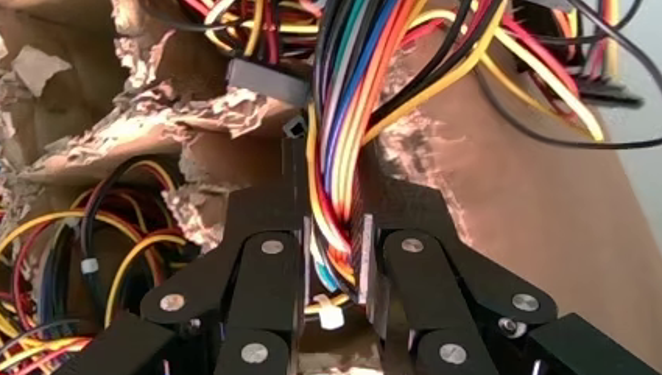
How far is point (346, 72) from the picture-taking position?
0.143m

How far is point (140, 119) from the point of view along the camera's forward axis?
0.779ft

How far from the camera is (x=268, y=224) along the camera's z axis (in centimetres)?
13.4

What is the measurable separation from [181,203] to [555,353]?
0.151 metres

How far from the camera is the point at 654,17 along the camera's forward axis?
0.378m

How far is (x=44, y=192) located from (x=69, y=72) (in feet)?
0.211

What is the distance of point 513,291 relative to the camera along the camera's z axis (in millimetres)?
116

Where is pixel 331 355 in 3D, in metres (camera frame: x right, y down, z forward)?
(0.000, 0.050, 0.204)

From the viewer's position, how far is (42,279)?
246mm

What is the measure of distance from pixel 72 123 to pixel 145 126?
0.083 meters

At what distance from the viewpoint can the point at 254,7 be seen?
188mm

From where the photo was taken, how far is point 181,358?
10.5 cm

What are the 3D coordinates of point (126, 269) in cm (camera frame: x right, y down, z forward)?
(-7.4, 3.0, 24.3)

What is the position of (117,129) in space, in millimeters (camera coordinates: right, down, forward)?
(-78, -21, 242)

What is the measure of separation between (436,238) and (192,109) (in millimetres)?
128

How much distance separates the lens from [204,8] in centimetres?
20.5
